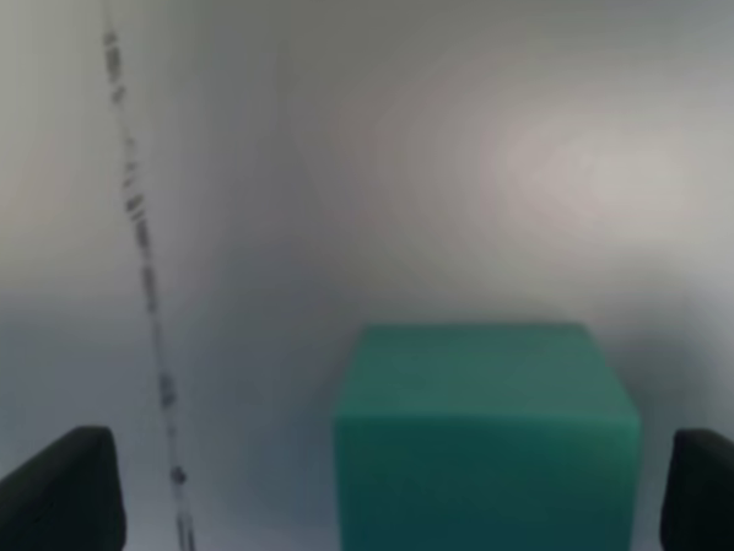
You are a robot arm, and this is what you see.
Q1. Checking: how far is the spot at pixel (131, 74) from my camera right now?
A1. 0.128 m

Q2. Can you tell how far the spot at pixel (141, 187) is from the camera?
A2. 0.133 m

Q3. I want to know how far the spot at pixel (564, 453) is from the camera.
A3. 0.098 m

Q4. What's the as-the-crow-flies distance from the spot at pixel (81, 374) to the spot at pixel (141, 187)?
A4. 0.039 m

